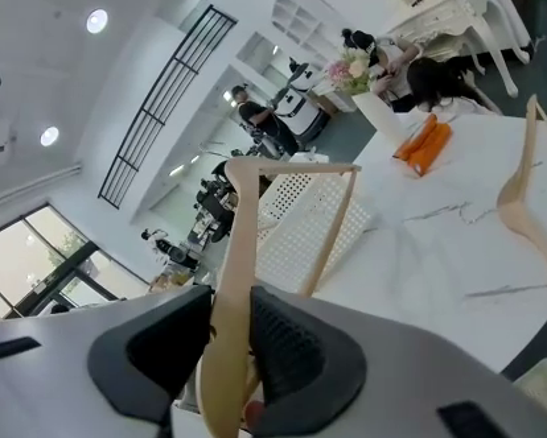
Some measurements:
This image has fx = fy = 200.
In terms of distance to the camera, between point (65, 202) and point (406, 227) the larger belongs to point (65, 202).
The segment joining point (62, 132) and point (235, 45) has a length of 480 cm.
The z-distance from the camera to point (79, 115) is 309 cm.
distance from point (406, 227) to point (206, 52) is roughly 503 cm
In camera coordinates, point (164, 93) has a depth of 356 cm.
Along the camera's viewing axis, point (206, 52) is 336 cm out.
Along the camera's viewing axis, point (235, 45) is 334 cm out.
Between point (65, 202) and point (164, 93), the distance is 397 cm.
